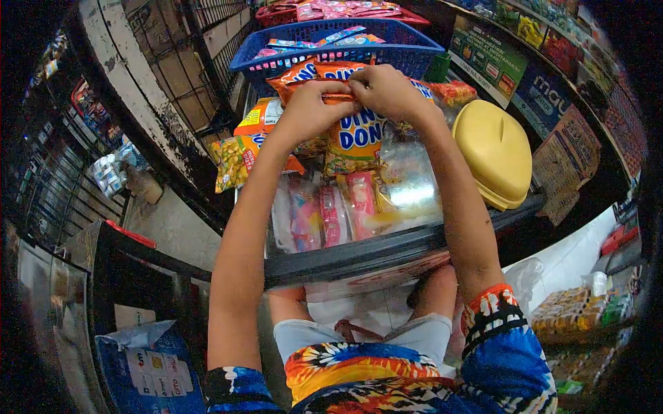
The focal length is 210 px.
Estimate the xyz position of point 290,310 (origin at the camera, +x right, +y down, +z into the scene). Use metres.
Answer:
(-0.122, 0.301, 0.580)

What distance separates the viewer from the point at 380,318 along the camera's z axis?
925 mm

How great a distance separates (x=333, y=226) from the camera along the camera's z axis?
0.45 m

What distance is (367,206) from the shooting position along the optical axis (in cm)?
45.2

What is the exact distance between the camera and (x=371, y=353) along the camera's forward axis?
41.4 cm

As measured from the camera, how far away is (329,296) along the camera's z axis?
0.95m

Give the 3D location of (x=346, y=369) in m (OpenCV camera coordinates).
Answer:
(0.032, 0.328, 0.345)

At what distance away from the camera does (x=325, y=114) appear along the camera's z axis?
231 mm

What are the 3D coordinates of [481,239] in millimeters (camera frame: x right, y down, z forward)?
(185, 36, 212)

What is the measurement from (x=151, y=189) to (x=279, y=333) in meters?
1.87

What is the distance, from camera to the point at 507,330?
0.14 meters

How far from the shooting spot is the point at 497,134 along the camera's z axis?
268mm

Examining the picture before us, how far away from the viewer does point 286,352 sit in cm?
46.2
